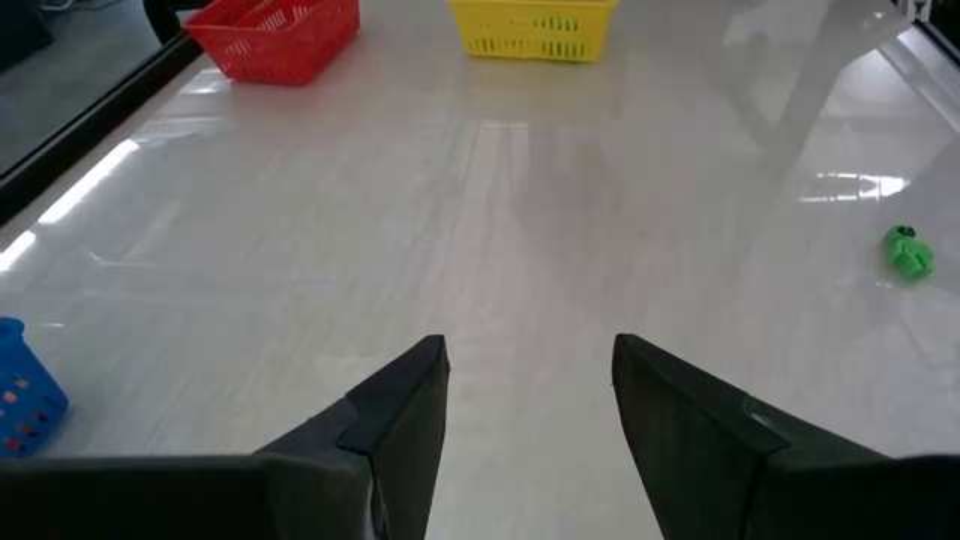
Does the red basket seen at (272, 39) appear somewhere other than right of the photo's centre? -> Yes.
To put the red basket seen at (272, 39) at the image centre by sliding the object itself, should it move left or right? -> Right.
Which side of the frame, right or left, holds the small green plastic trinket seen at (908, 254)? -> Right.
